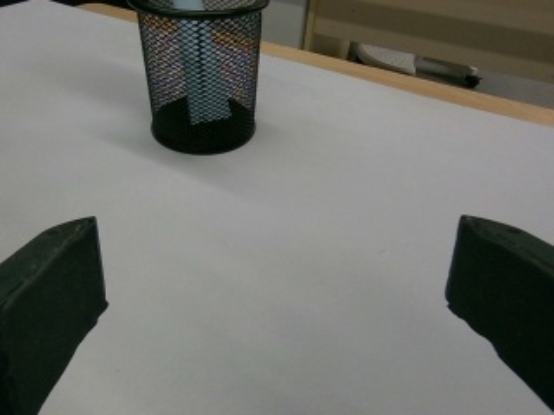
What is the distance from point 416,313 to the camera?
18.9 centimetres

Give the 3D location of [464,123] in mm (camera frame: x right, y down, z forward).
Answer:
(160, -72, 339)

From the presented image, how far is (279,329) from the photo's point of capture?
175 millimetres

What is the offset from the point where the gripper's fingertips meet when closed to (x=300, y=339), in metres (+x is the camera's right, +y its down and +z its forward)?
(0.012, 0.054, 0.059)

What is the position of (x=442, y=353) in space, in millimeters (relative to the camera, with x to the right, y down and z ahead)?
(73, 65, 175)

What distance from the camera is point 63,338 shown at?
71 millimetres

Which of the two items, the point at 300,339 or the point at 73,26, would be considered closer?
the point at 300,339

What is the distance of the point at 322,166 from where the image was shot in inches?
10.80

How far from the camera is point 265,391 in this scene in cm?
15.3

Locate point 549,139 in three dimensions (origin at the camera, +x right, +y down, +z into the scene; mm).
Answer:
(222, -56, 328)

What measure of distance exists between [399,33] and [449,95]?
3.474 ft

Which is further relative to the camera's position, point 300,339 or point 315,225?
point 315,225

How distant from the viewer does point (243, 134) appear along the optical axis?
0.28m

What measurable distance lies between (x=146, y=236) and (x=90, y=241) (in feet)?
0.43

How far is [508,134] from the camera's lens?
1.083 ft

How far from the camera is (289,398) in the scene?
152mm

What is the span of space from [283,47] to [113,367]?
46.0 cm

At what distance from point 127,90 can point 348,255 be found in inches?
10.09

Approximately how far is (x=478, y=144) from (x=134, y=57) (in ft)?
1.13

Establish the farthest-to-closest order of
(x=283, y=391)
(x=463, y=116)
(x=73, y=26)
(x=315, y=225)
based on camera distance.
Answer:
1. (x=73, y=26)
2. (x=463, y=116)
3. (x=315, y=225)
4. (x=283, y=391)

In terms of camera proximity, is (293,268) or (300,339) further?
(293,268)

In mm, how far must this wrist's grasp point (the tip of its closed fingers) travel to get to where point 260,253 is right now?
97

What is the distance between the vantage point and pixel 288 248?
0.698ft

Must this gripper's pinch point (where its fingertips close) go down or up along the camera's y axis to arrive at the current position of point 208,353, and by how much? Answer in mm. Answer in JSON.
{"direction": "down", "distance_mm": 58}

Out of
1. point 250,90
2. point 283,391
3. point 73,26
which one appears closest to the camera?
point 283,391

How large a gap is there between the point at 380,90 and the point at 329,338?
0.910 feet

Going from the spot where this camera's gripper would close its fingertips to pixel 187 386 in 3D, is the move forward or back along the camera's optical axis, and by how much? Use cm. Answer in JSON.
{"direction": "forward", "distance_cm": 3.8}
